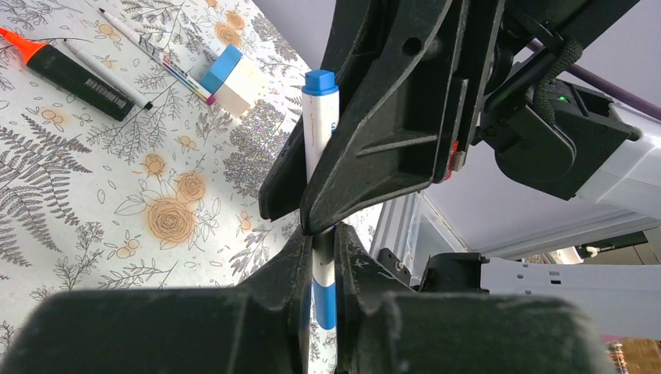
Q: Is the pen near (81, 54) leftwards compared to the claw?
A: Yes
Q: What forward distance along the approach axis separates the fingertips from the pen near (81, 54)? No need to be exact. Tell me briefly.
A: 20 centimeters or so.
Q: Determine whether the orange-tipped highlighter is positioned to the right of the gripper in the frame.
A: No
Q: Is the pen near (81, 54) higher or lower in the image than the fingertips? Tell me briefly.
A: In the image, the pen near (81, 54) appears higher than the fingertips.
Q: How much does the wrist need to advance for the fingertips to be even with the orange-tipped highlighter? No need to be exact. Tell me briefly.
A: The orange-tipped highlighter is 17 centimeters ahead.
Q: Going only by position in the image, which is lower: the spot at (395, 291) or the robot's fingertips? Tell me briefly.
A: The spot at (395, 291) is lower in the image.
